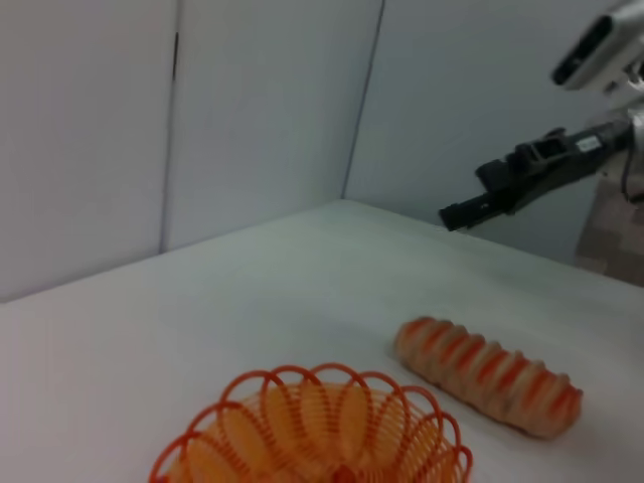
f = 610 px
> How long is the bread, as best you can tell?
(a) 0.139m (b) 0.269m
a
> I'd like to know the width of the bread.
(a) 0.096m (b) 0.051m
b
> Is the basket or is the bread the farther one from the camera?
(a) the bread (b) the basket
a
